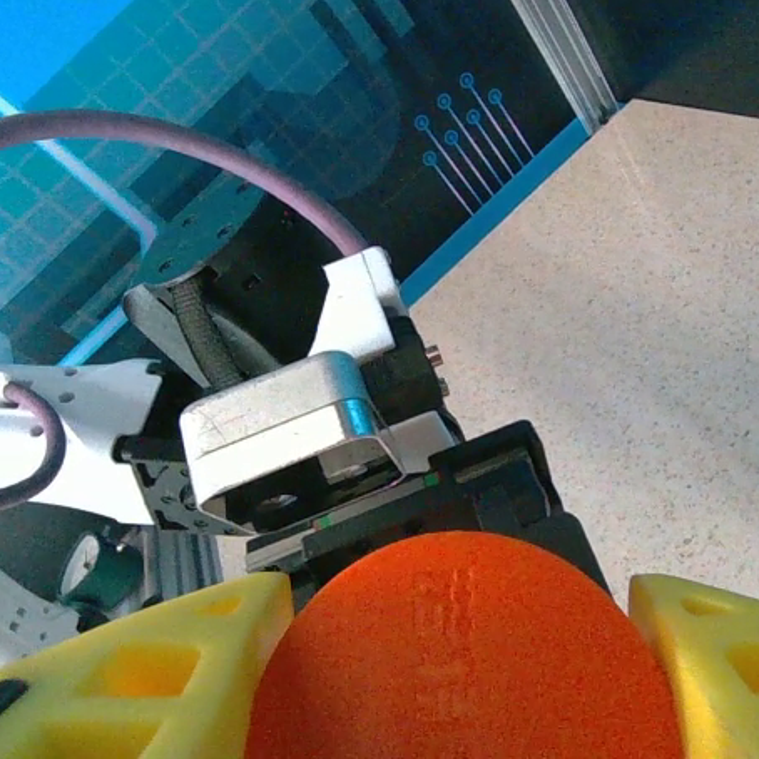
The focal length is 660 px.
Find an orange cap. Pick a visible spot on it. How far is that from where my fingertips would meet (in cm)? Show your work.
Where the fingertips would meet: pixel (463, 607), depth ≈ 9.3 cm
Orange cap: pixel (460, 651), depth ≈ 7.3 cm
Ahead = object depth - fingertip depth = 7.3 - 9.3 = -2.0 cm
Right of the fingertips ≈ -0.1 cm
Down from the fingertips ≈ -0.3 cm
Straight-line distance = sqrt(ahead^2 + right^2 + down^2) = sqrt((-2.0)^2 + (-0.1)^2 + (-0.3)^2) = 2.0 cm
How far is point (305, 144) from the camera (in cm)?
73.3
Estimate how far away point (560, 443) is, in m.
0.52
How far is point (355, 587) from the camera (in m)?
0.08
